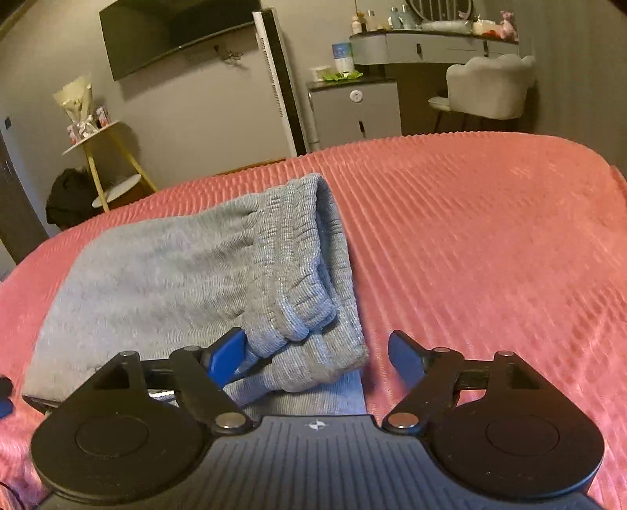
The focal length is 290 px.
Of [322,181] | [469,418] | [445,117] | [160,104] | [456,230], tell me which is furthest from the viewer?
[160,104]

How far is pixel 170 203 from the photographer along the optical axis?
48.2 centimetres

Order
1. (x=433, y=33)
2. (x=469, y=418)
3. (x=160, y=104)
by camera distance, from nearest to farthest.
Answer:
(x=469, y=418) < (x=433, y=33) < (x=160, y=104)

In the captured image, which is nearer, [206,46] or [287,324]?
[287,324]

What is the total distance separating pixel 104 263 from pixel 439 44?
4.894ft

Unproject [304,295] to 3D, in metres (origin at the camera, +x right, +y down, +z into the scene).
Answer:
(-0.007, 0.015, 0.148)

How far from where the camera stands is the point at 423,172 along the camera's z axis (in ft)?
1.276

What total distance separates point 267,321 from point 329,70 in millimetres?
1593

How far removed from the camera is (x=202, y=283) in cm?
19.9

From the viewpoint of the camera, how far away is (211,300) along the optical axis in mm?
187

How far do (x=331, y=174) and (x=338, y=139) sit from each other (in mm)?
979

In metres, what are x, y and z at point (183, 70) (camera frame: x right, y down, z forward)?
(-0.815, -1.184, 1.322)

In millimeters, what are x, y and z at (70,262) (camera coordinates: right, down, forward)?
(-483, -9, 414)

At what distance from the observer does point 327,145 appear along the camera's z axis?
1307 millimetres

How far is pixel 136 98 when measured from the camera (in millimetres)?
1364

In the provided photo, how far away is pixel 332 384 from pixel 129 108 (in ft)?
6.785

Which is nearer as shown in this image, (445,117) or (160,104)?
(445,117)

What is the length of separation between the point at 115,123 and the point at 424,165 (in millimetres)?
1757

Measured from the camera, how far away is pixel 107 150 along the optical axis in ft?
4.940

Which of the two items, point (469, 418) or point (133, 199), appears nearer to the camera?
point (469, 418)

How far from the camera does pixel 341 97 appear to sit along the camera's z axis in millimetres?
1162

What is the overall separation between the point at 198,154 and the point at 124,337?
5.932 ft

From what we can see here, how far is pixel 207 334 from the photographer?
17.6cm
